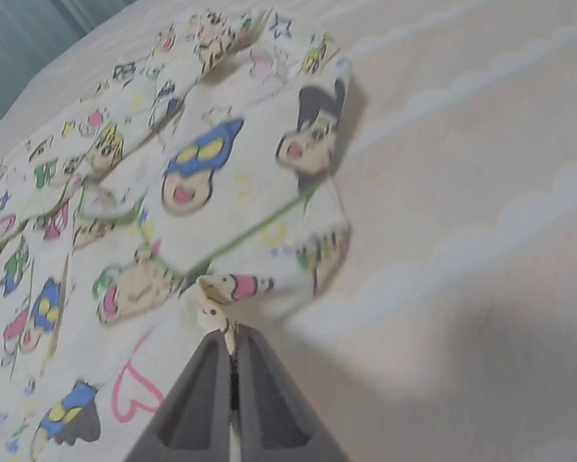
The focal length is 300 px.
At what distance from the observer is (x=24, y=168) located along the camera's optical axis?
30.1 cm

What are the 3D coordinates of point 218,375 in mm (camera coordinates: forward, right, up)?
(75, -16, -37)

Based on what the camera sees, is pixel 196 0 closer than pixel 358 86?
No

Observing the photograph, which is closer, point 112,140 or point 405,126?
point 405,126

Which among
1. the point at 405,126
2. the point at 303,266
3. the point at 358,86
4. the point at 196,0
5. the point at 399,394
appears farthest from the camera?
the point at 196,0

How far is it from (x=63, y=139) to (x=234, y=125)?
300 millimetres

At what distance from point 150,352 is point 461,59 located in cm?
21.7

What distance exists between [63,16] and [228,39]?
1652 millimetres

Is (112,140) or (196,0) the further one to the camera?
(196,0)

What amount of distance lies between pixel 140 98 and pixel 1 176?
29.5cm

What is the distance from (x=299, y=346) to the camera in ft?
0.366

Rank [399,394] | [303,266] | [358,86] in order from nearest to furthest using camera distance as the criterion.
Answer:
[399,394]
[303,266]
[358,86]

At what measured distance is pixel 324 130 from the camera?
14.0 centimetres

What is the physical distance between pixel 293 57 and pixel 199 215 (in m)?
0.144

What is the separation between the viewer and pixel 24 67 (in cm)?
115.7

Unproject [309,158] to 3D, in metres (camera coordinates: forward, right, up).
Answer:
(0.139, 0.010, 0.033)

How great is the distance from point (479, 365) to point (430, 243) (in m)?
0.046

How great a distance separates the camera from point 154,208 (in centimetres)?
14.0

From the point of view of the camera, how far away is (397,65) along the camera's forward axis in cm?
17.1

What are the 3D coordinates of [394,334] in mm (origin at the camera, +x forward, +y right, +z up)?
(104, 37, -36)

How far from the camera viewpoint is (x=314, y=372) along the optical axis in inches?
4.15

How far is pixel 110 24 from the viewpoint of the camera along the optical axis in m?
0.773

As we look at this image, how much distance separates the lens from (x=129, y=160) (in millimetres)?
217
